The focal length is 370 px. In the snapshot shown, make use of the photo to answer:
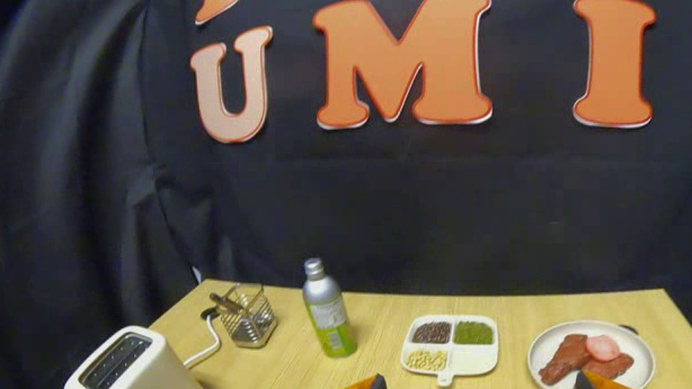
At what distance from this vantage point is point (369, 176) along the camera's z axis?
77.0cm

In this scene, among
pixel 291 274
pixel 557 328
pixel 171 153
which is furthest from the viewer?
pixel 171 153

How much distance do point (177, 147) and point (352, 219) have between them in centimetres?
62.5

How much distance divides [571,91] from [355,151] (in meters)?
0.44

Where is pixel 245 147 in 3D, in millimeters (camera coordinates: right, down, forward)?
(-259, -135, 899)

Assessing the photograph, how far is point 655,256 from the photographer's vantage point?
54.6 centimetres

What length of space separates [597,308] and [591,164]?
1.051ft

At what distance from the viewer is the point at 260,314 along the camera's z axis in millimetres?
663

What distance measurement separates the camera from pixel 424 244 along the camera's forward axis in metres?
0.76

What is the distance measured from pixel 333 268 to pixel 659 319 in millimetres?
733

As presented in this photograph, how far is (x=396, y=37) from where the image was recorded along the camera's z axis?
0.65 m

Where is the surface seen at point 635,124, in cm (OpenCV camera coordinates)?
(49.5, -16.4, 50.0)

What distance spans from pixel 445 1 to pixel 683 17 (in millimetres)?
453

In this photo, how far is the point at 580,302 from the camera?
56.8 centimetres

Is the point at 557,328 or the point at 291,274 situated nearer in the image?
the point at 557,328

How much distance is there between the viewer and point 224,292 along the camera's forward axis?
862 mm

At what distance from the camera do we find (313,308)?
539 mm

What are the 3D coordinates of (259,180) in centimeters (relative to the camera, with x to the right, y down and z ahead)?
(-21.7, -4.1, 90.4)

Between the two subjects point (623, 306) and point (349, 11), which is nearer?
point (623, 306)

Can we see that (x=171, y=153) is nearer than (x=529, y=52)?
No

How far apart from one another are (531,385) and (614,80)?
0.60 meters

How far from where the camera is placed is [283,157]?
2.801ft

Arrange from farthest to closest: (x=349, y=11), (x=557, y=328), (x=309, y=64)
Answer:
(x=309, y=64) > (x=349, y=11) > (x=557, y=328)
